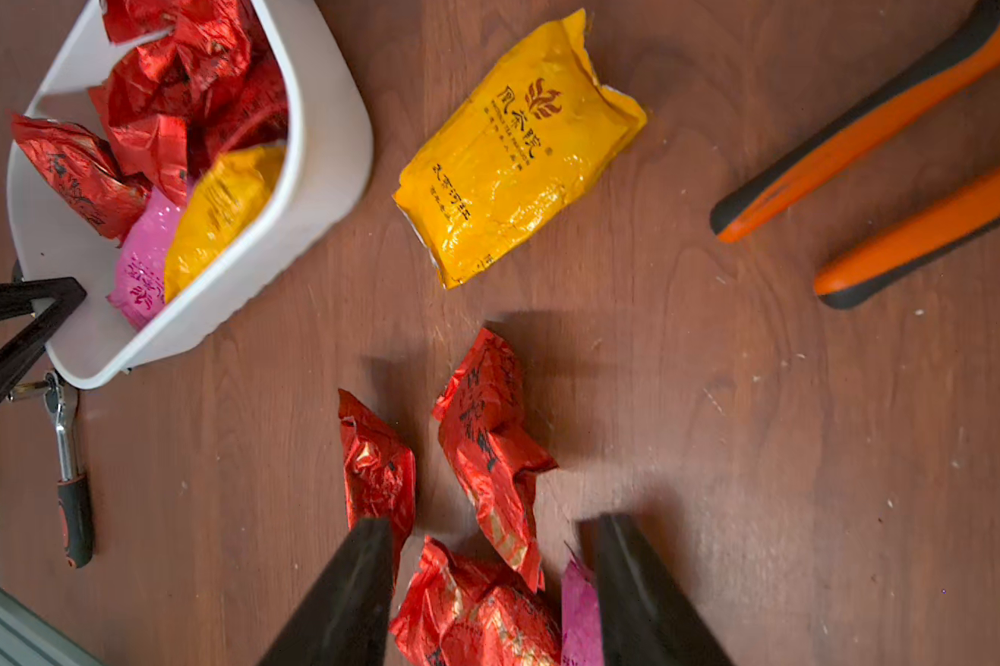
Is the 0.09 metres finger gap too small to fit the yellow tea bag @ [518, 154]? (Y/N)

N

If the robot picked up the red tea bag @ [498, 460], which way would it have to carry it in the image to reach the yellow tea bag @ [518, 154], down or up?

up

